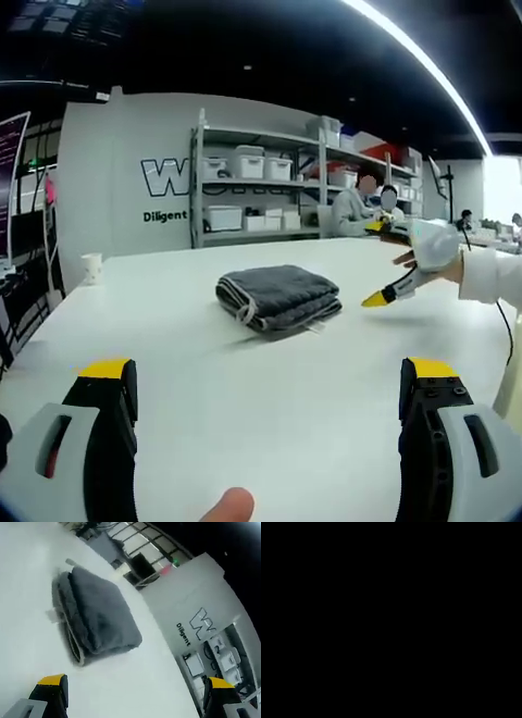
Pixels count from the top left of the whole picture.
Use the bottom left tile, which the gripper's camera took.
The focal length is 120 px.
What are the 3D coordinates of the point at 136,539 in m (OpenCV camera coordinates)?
(0.203, -3.094, 3.918)

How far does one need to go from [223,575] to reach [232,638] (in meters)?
1.470

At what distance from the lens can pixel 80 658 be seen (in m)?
0.152

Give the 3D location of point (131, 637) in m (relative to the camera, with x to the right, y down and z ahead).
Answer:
(0.002, 0.033, 0.228)

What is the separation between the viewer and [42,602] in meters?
0.152

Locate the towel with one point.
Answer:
(97, 618)

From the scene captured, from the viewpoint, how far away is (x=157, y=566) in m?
3.422

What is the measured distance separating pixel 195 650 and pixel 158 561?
2861 mm

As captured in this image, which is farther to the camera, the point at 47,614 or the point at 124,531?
the point at 124,531

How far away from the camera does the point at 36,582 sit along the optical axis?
153 millimetres

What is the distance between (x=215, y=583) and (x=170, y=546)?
2045mm

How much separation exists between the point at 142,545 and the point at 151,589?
2241 millimetres

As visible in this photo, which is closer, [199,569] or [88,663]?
[88,663]

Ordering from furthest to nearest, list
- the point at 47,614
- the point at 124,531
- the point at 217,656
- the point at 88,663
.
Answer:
1. the point at 124,531
2. the point at 217,656
3. the point at 88,663
4. the point at 47,614

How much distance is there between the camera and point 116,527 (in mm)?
4388

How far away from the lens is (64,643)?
158 millimetres

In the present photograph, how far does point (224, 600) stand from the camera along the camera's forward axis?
2.066 m

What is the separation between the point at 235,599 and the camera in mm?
1931
